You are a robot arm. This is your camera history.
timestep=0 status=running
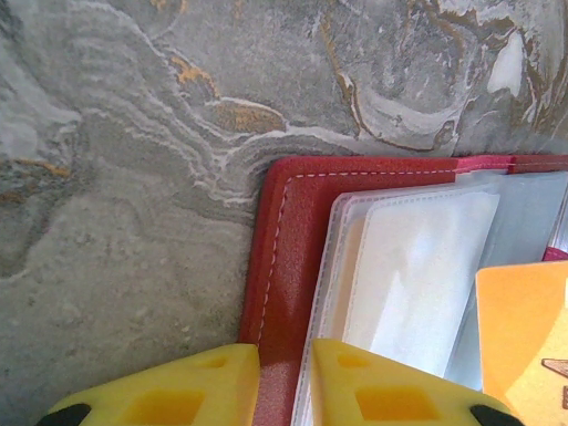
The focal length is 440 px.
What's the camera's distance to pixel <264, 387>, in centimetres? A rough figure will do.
9 centimeters
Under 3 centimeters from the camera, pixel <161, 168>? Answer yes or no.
no
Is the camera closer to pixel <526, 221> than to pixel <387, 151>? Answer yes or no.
no
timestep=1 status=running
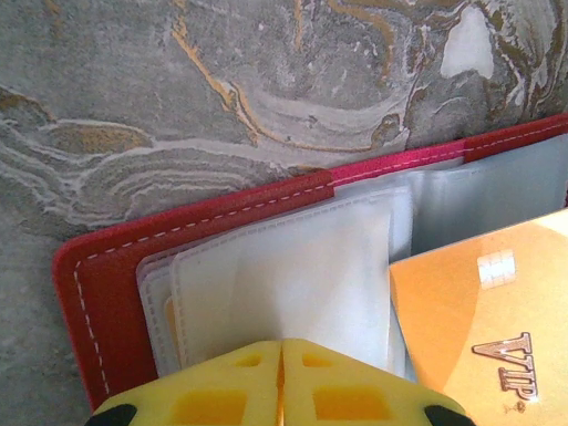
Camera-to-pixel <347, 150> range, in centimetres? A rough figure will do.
10 centimeters
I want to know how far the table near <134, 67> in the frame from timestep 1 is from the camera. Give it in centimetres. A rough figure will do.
7 centimeters
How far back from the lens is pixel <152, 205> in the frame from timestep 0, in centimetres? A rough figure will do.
7 centimeters
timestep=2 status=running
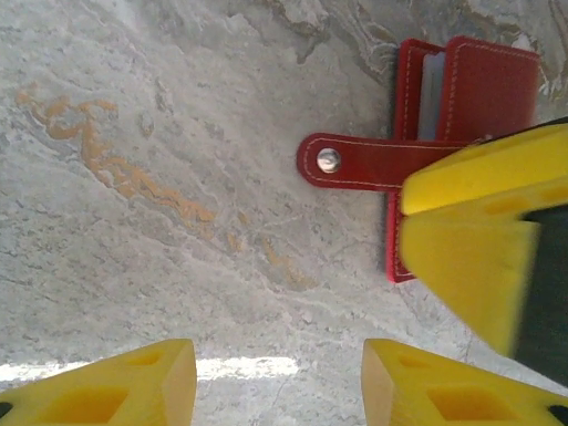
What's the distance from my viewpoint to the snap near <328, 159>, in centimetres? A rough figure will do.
17 centimeters
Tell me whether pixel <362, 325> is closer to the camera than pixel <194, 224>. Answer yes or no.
no
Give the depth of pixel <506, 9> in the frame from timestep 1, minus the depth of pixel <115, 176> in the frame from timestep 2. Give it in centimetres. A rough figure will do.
-2 centimeters
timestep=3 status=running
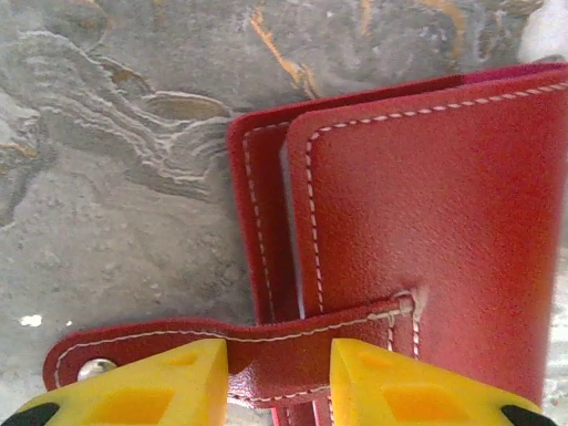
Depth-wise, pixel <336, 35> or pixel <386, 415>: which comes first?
pixel <386, 415>
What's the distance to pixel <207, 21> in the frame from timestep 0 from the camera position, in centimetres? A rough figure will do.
6 centimeters
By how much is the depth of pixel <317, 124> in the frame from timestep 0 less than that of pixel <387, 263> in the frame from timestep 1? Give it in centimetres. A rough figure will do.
2 centimeters
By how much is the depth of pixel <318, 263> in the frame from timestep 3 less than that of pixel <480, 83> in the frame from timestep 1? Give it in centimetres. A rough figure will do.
3 centimeters
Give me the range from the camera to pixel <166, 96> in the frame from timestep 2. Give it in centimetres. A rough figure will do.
14 centimeters
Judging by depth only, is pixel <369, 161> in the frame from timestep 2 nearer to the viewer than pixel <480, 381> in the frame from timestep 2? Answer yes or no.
no
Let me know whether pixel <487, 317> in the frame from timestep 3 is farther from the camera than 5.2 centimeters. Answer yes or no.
yes
